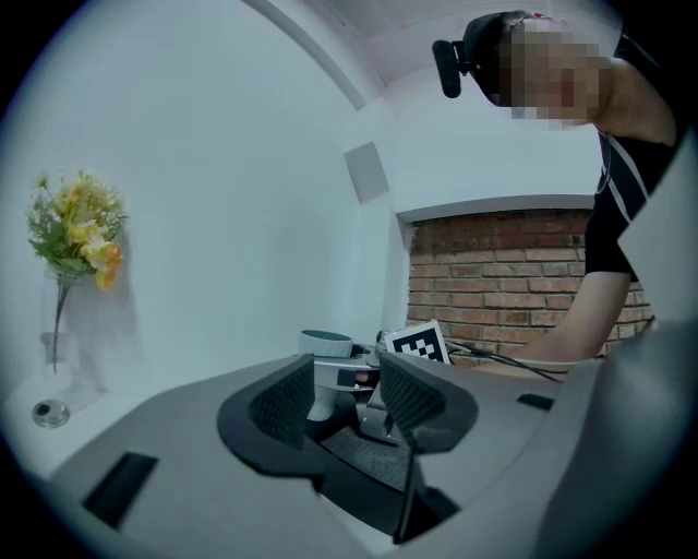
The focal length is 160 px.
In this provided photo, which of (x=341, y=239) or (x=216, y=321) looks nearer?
(x=216, y=321)

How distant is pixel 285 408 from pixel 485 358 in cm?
66.2

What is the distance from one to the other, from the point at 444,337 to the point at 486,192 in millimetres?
545

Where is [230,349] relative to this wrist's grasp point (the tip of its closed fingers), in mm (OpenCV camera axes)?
(-258, 99, 182)

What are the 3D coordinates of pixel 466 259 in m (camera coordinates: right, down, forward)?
(0.461, -0.075, 0.560)

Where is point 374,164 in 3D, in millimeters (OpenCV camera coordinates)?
(104, -447, 564)

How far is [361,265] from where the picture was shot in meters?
0.602

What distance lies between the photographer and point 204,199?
0.246 meters

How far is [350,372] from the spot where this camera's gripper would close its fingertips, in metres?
0.084

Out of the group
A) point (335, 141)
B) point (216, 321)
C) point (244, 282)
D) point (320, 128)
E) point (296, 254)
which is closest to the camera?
point (216, 321)

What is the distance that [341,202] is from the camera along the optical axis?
1.950 ft

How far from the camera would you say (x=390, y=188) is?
1.989 feet

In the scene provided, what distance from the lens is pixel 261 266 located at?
35.6cm

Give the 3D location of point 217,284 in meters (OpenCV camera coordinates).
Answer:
(-0.260, 0.012, 0.278)

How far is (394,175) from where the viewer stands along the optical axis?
63.3 centimetres

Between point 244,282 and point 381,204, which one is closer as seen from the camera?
point 244,282

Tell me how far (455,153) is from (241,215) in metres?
0.817

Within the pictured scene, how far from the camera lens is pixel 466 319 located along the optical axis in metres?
0.513

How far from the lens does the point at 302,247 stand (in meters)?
0.455

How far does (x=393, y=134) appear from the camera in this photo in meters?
0.683

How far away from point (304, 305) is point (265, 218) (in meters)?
0.253

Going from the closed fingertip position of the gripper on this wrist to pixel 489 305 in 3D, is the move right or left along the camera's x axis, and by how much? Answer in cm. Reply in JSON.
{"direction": "right", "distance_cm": 49.3}

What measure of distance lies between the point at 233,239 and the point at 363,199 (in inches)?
21.62

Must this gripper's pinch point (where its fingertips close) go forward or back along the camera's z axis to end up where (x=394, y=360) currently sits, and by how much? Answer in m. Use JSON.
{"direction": "back", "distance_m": 0.026}

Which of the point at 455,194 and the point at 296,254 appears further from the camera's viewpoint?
the point at 455,194

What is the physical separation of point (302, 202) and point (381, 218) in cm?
30.2

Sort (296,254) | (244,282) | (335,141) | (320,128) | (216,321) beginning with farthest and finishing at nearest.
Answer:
(335,141), (320,128), (296,254), (244,282), (216,321)
